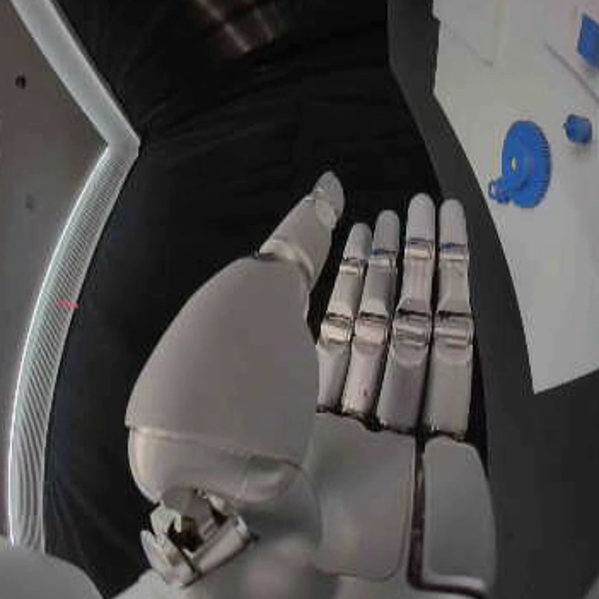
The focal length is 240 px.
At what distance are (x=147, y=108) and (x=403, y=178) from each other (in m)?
1.84

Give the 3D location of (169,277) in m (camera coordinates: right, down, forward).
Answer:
(-0.589, -0.074, 0.941)

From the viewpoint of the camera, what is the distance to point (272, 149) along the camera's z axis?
1001 mm

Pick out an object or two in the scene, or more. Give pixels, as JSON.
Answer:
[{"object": "blue gear", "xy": [524, 162]}]

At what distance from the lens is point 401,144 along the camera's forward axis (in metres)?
0.82

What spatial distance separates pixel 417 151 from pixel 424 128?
0.52m

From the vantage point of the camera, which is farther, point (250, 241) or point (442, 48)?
point (250, 241)

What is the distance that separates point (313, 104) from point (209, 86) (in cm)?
75.5

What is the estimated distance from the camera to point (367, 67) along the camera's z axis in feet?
3.35

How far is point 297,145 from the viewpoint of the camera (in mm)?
965

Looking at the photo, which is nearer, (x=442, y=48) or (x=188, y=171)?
(x=442, y=48)

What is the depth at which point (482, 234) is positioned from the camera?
0.24 m

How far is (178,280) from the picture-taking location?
36.26 inches

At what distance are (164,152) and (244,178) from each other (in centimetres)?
83.9

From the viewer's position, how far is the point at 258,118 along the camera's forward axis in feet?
3.65

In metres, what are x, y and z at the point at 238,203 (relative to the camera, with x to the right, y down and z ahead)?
(-0.272, -0.337, 0.954)

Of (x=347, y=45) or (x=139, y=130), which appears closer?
(x=347, y=45)

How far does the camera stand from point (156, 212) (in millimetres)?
1116
